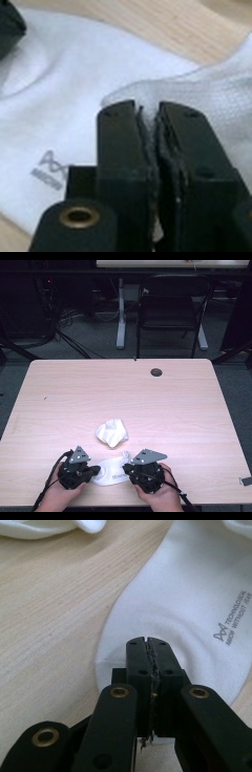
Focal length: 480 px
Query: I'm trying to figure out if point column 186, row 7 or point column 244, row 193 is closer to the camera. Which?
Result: That would be point column 244, row 193.
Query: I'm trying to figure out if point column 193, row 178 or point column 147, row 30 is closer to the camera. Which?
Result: That would be point column 193, row 178.
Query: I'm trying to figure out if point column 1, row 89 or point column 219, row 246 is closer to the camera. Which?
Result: That would be point column 219, row 246.
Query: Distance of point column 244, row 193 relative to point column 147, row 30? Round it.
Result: My estimate is 0.12 meters.
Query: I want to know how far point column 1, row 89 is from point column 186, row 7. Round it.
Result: Roughly 0.08 meters.
